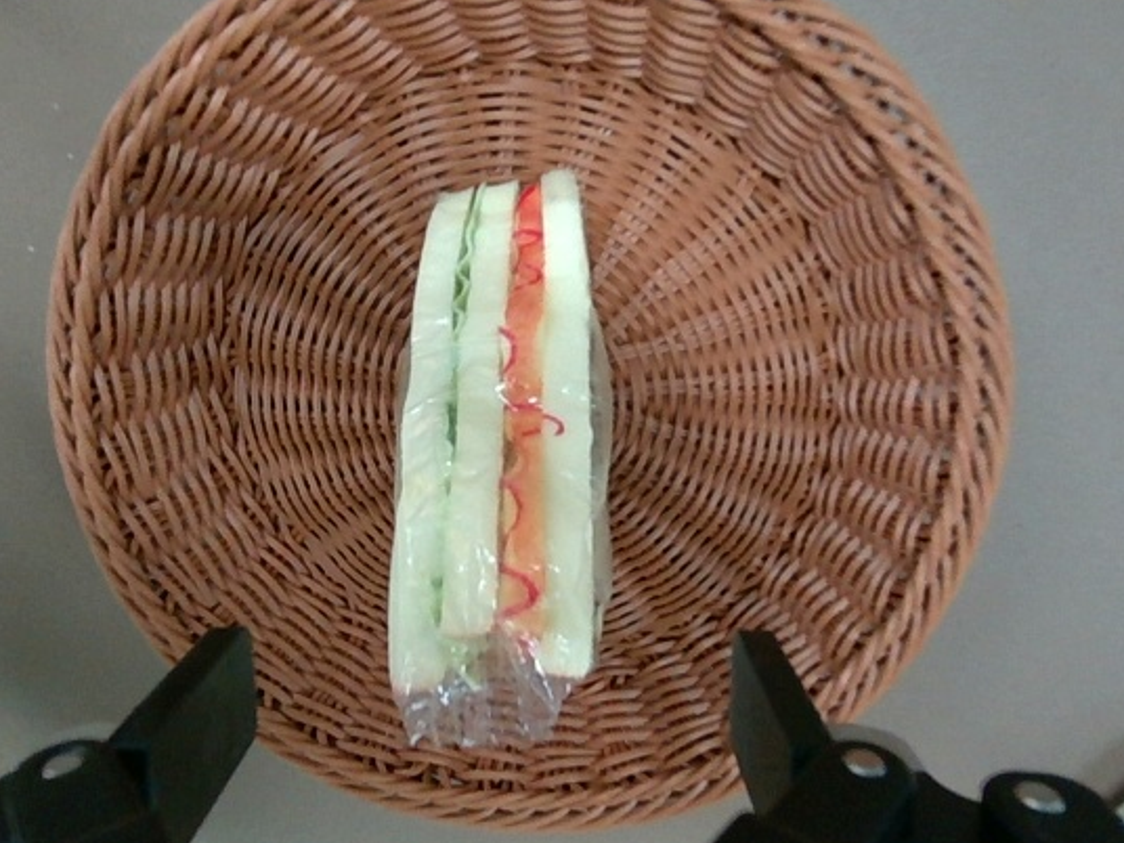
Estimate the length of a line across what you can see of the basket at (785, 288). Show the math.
Real size ≈ 28.9 cm
Edges: (49, 362), (1009, 362)
Size in the image = 1009 - 49 = 960 px
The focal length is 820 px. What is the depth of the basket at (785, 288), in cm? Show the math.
Depth = focal length · real size / size in the image = 820 · 28.9 / 960 = 24.7 cm
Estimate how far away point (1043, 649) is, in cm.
31.2
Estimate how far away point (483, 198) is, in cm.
24.9
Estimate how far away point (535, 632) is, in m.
0.185
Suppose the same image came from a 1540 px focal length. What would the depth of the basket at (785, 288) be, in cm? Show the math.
Depth = focal length · real size / size in the image = 1540 · 28.9 / 960 = 46.4 cm
